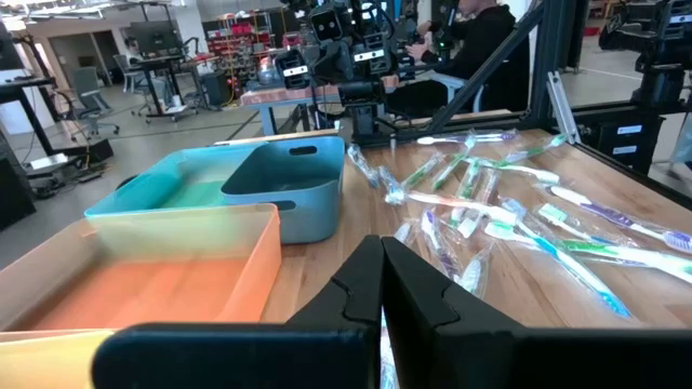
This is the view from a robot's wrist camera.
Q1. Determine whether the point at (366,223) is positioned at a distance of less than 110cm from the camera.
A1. Yep.

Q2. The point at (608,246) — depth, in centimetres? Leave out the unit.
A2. 34.1

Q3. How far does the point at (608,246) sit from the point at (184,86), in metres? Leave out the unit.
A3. 6.461

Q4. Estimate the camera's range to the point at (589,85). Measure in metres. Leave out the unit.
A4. 3.821

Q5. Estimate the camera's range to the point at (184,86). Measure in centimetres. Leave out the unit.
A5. 576.2

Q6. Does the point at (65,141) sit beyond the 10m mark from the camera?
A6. Nope.

